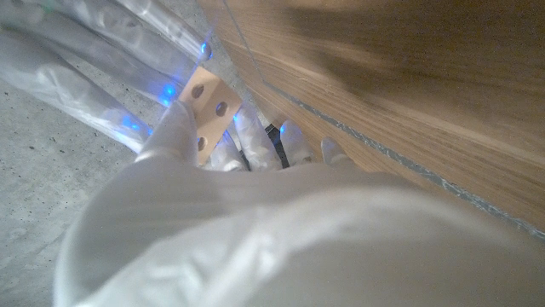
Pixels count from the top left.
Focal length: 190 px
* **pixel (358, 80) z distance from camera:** 20.8 cm
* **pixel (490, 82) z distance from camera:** 11.6 cm
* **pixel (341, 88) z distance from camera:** 24.1 cm
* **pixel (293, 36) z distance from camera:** 25.5 cm
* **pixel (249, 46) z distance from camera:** 41.2 cm
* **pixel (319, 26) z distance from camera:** 20.3 cm
